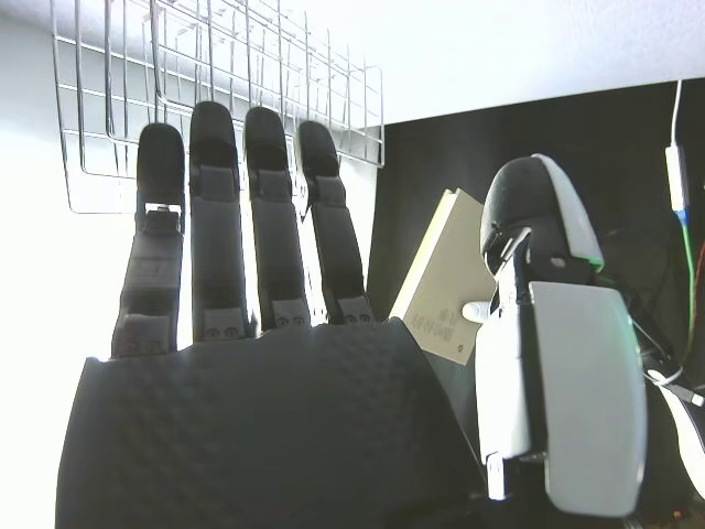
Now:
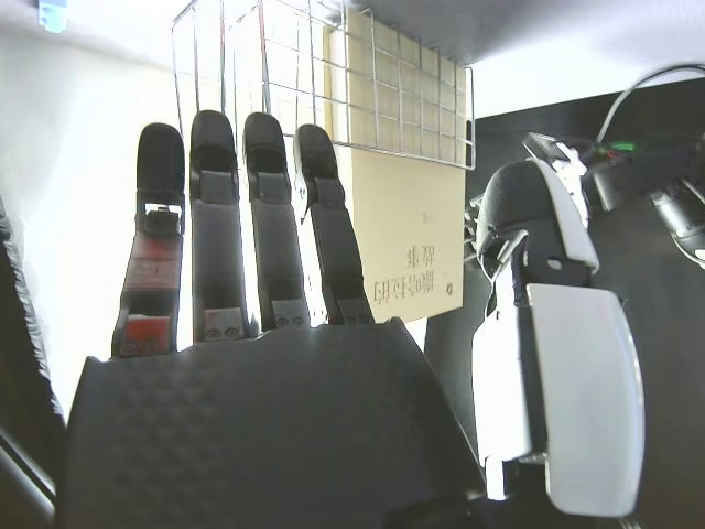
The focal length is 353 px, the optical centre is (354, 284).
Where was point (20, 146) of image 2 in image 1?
out of view
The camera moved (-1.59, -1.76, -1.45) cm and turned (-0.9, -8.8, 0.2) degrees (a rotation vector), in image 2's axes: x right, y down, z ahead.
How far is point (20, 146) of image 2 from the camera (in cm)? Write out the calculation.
Match in image 1: out of view, so can't triangulate
Estimated depth ≈ 28.8 cm
